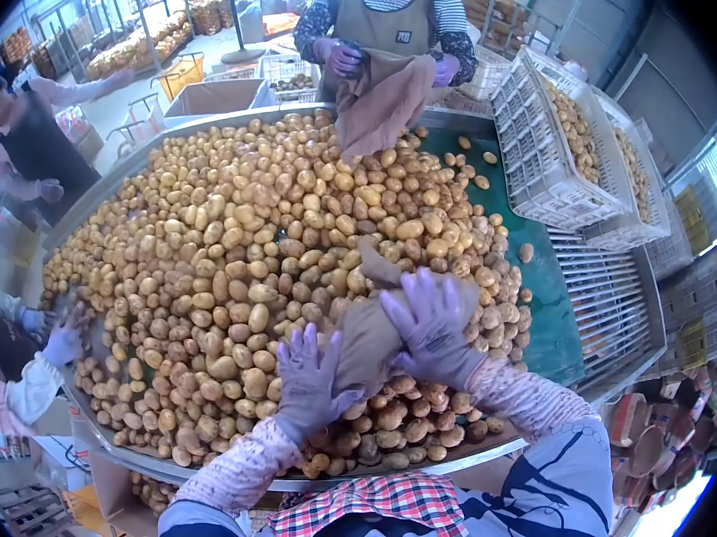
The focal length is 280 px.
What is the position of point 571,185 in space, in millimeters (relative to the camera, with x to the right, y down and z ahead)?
(531, -208, 508)

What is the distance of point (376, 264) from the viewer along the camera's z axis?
0.430 metres

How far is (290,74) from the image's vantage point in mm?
1413

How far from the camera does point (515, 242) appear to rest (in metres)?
0.701

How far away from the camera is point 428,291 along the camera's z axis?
0.374 meters

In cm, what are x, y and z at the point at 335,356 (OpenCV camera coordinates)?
(-3.2, 12.6, 37.9)

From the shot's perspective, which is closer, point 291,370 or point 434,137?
point 291,370

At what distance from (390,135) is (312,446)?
644mm

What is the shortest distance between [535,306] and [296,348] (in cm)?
62.2

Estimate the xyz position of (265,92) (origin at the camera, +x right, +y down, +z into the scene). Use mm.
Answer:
(-350, -689, 862)

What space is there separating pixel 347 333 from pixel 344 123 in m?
0.479

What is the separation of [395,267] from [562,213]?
640 mm

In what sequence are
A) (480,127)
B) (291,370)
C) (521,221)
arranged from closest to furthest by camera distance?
1. (291,370)
2. (521,221)
3. (480,127)

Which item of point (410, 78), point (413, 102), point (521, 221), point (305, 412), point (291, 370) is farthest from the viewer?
point (521, 221)

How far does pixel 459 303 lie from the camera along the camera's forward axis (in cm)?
38.2

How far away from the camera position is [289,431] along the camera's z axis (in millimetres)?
314

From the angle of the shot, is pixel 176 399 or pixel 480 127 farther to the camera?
pixel 480 127

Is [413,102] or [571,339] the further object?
[571,339]

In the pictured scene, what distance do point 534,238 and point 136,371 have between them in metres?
1.121

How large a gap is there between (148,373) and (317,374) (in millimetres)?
432

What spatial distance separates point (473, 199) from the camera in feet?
2.511

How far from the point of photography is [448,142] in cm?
81.6

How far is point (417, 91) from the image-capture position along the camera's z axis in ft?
1.532
